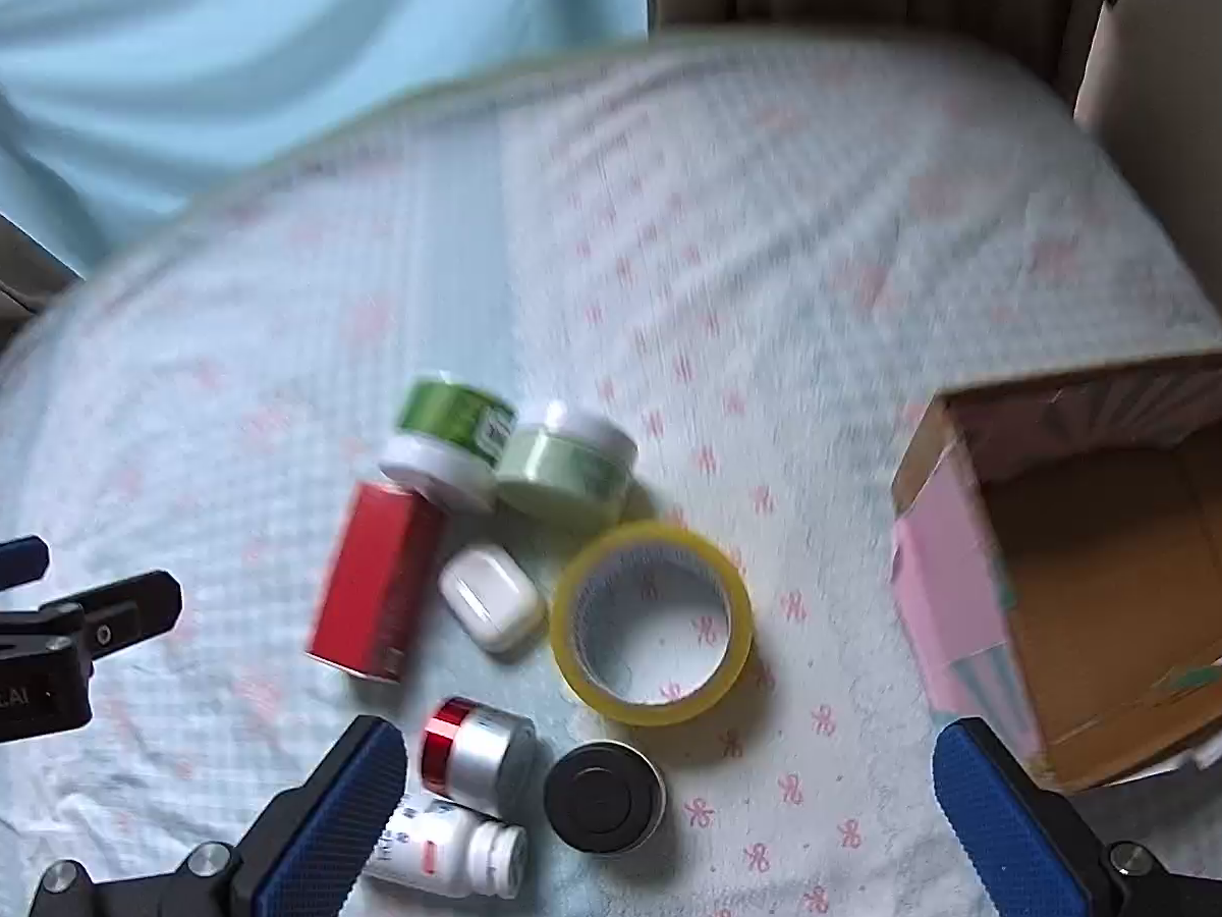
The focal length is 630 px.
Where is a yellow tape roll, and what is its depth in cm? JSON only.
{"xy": [651, 606], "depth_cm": 32.9}
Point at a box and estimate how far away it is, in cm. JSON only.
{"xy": [390, 537], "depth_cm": 31.0}
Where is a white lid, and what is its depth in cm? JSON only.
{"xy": [436, 469], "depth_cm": 30.0}
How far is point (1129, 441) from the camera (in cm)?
30.5
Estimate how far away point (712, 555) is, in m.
0.29
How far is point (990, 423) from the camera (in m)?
0.26
